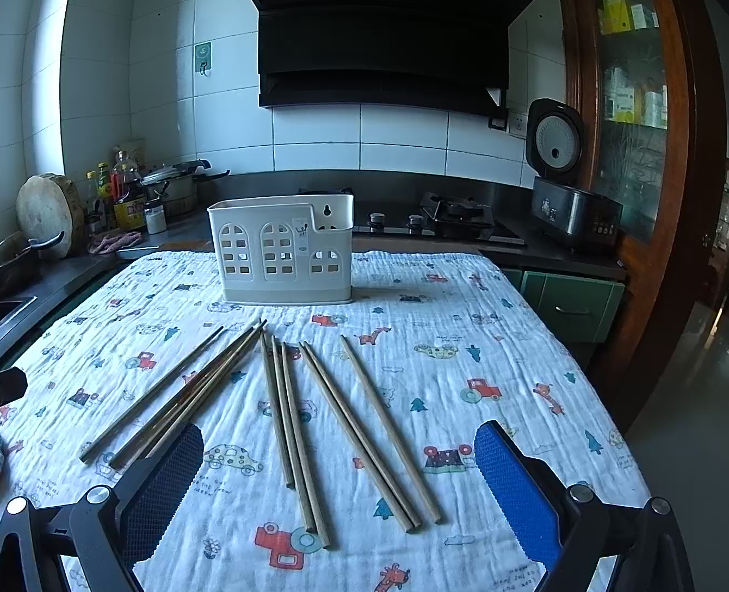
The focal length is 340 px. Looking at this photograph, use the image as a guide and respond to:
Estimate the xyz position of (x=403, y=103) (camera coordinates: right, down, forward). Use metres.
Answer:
(0.154, -0.697, 1.063)

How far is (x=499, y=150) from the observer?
1182 mm

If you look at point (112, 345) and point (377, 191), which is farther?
point (377, 191)

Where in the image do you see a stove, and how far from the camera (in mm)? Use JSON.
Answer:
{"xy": [451, 216], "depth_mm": 1006}

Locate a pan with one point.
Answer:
[4,266]

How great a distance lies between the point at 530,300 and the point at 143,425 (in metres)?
0.893

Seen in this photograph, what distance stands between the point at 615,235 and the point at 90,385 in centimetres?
131.6

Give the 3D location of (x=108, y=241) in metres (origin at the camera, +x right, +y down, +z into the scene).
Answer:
(-0.743, -0.184, 0.768)

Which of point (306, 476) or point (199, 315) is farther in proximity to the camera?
point (199, 315)

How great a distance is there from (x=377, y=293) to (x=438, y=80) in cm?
97.6

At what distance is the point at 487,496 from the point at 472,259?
531 mm

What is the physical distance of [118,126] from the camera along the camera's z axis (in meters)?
0.984

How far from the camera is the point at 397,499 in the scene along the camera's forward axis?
8.07 inches

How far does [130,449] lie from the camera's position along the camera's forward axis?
0.711 ft

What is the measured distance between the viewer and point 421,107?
1.116m

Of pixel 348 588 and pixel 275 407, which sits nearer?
pixel 348 588

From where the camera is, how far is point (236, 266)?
443 millimetres

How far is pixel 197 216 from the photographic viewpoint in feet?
3.508

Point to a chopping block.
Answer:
(45, 211)

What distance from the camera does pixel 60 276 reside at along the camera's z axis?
0.627 metres
